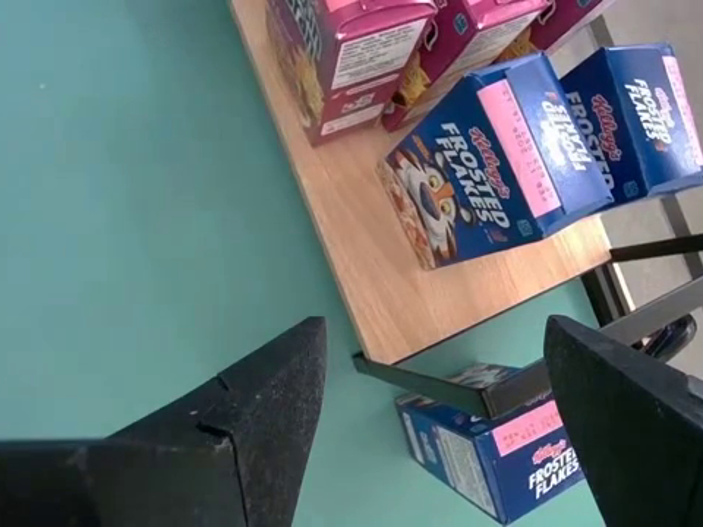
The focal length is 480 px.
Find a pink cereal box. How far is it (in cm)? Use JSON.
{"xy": [475, 28], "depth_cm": 19.7}
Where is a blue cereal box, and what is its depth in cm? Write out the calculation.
Location: (491, 177)
Edges: (451, 91), (522, 243)
Apparent size = sqrt((522 - 451)^2 + (243 - 91)^2) = 168 px
Actual size ≈ 7.2 cm
Depth = focal length * actual size / apparent size = 480 * 7.2 / 168 = 20.6 cm
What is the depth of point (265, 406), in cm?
7.1
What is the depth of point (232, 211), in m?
0.312
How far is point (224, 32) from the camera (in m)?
0.323
